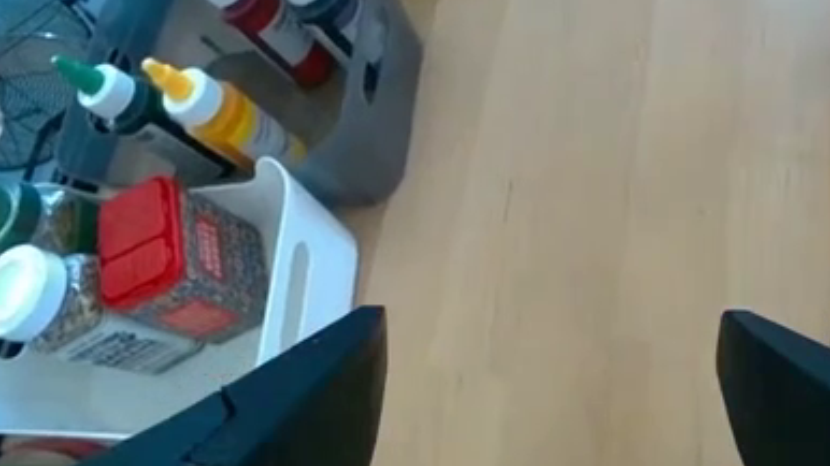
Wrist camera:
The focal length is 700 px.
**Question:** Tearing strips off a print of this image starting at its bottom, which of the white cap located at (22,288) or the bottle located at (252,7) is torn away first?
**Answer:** The white cap

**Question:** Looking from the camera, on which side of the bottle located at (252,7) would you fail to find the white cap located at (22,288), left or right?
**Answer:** Right

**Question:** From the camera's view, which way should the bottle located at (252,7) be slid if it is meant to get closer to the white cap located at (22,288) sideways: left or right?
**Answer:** Left

